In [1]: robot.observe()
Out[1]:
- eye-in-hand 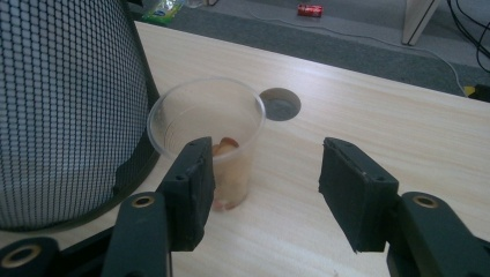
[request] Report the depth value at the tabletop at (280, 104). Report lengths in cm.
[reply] 28.4
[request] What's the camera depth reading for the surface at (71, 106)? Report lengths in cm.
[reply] 14.7
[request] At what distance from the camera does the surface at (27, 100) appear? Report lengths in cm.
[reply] 12.6
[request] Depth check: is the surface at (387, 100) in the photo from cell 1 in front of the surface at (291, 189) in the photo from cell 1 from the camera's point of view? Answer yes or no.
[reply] No
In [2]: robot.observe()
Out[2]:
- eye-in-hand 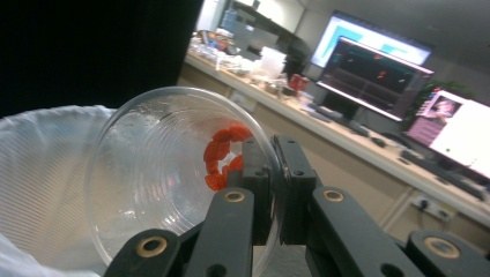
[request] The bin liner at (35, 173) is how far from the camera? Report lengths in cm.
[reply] 25.7
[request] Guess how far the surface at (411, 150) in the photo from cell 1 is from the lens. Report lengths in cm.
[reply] 24.5
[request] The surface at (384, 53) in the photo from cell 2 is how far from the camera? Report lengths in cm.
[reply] 146.1
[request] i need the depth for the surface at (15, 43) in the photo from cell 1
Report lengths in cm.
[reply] 11.5
